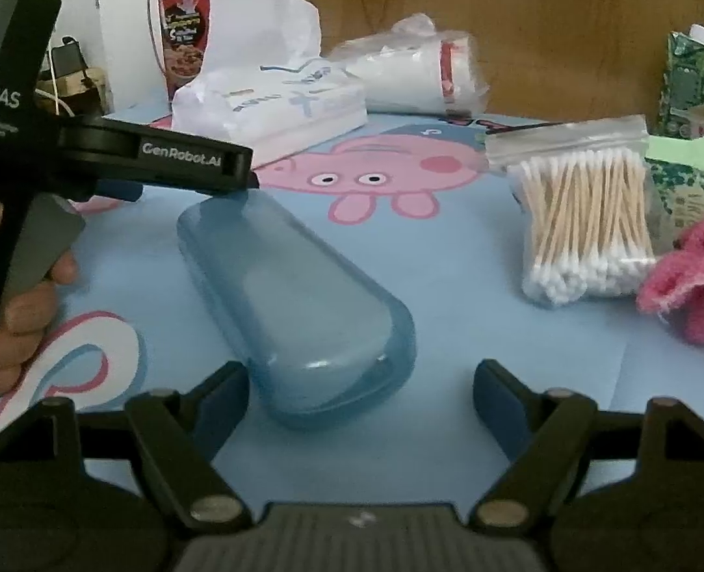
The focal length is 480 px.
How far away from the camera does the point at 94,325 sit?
0.209 meters

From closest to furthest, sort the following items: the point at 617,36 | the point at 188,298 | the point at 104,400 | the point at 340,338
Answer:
the point at 340,338 → the point at 104,400 → the point at 188,298 → the point at 617,36

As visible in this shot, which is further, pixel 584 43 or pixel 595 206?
pixel 584 43

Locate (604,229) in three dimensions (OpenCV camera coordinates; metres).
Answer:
(0.105, -0.022, 0.182)

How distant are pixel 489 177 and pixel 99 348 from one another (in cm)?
26.3

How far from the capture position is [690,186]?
191mm

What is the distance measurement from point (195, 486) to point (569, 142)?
206 mm

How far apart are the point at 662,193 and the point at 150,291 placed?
259 mm

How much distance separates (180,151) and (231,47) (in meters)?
0.194

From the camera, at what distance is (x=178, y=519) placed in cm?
5.8

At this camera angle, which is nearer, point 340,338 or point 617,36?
point 340,338

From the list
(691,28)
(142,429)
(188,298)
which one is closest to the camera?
(142,429)

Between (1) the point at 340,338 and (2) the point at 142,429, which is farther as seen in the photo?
(1) the point at 340,338

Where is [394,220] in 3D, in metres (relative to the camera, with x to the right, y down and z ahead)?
(0.024, -0.037, 0.275)

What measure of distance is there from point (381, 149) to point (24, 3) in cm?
28.9

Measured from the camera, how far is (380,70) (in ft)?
1.461

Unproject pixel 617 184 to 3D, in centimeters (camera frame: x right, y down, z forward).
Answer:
(11.8, -4.4, 18.8)

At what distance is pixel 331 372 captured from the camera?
0.405ft

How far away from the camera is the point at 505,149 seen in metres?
0.211

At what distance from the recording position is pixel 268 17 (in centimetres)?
35.2

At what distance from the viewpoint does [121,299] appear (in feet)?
0.752

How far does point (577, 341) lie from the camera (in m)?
0.178

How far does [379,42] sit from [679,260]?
407 millimetres
